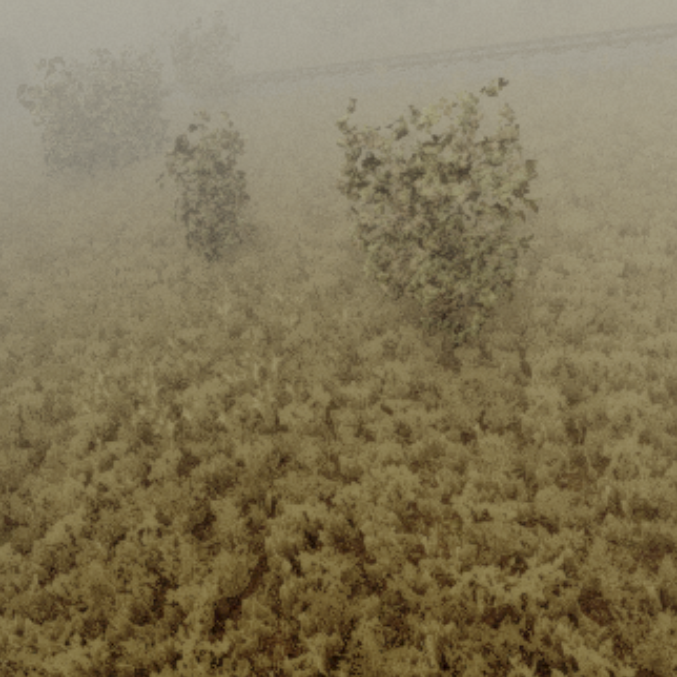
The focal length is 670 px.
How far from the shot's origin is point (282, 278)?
46.3 ft

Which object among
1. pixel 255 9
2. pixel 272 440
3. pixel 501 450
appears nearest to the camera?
pixel 501 450

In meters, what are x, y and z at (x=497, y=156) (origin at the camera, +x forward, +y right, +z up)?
(9.62, 2.10, 2.52)

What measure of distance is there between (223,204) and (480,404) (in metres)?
8.23

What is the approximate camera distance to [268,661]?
23.3 ft

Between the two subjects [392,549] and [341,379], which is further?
[341,379]

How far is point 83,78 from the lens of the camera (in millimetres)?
33170

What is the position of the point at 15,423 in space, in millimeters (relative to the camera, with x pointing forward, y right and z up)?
(11169, -5706, -1490)

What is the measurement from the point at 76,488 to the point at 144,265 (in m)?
8.77

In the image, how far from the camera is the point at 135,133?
84.8 feet

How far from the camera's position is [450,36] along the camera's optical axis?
112 ft

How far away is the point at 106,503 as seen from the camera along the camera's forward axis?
949 cm

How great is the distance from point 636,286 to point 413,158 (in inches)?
168

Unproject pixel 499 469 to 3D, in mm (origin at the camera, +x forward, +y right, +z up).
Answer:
(8578, 1872, -1574)

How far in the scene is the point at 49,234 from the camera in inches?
795

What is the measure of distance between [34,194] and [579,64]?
21.1 m

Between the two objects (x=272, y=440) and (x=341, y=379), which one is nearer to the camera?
(x=272, y=440)

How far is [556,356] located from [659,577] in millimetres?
3672

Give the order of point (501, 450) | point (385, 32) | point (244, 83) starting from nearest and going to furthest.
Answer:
point (501, 450)
point (244, 83)
point (385, 32)

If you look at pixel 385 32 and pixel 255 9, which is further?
pixel 255 9

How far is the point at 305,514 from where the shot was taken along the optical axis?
28.3ft

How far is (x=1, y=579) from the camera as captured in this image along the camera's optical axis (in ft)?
27.5
